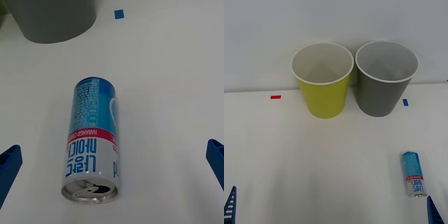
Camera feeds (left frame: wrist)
<question>check: width of the can seen at 92,140 < 1.4 inches? Return a boolean.</question>
<answer>false</answer>
<question>What's the physical length of the can seen at 92,140?</question>
<answer>Around 5.4 inches, longest side.</answer>
